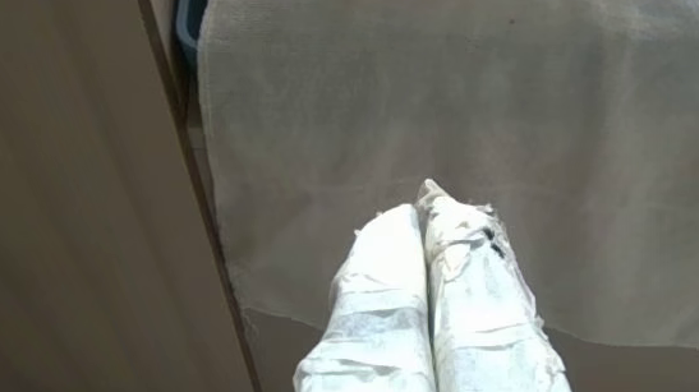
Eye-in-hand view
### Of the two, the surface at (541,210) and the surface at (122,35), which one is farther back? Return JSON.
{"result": "surface at (541,210)"}

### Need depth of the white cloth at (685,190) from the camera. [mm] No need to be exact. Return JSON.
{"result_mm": 411}

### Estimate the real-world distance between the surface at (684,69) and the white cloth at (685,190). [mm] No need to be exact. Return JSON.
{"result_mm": 75}

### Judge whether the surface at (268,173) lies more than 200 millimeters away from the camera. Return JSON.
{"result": true}

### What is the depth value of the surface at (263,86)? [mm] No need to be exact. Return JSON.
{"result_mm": 368}

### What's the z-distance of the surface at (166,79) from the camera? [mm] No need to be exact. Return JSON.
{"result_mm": 351}

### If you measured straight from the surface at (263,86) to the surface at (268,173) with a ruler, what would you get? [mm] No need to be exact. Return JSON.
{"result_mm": 52}

